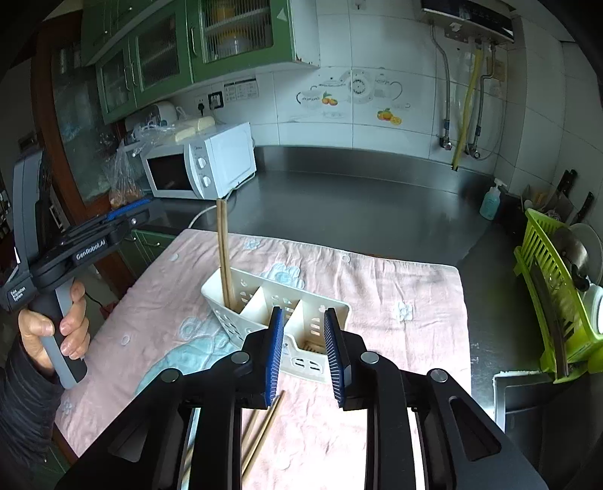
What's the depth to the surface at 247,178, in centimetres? 96.4
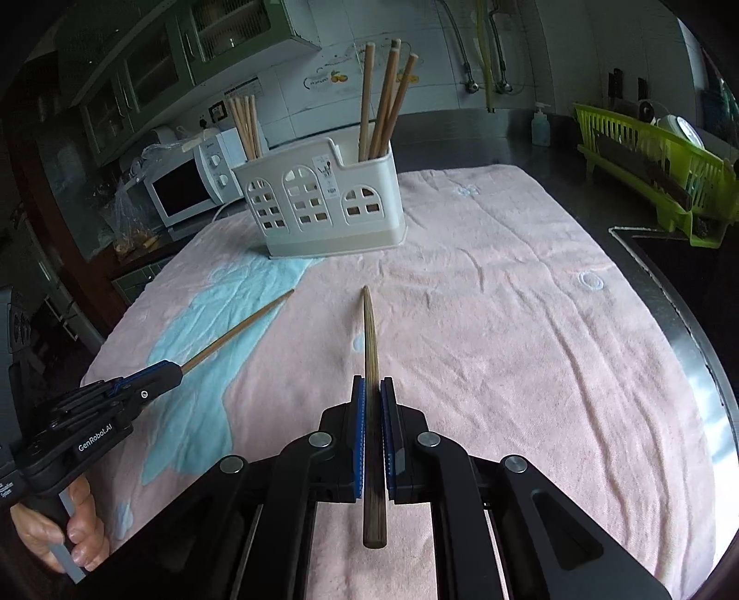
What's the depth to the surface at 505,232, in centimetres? 30.4
